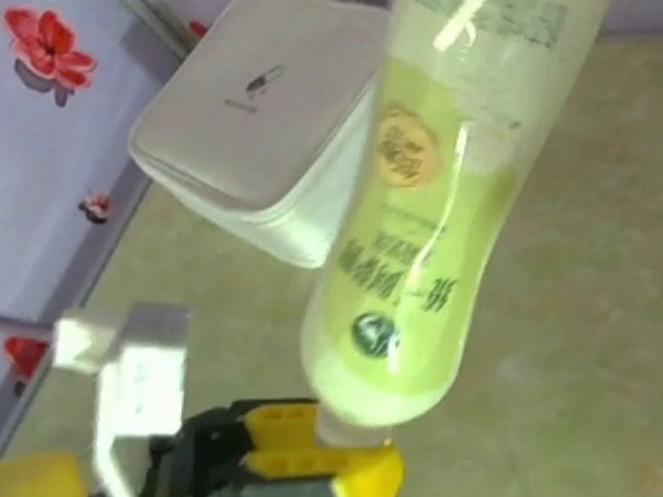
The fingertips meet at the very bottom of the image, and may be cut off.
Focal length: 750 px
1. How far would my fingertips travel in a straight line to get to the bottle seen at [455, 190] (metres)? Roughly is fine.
0.15
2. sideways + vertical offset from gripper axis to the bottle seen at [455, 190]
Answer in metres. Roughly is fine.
0.01 right / 0.03 down
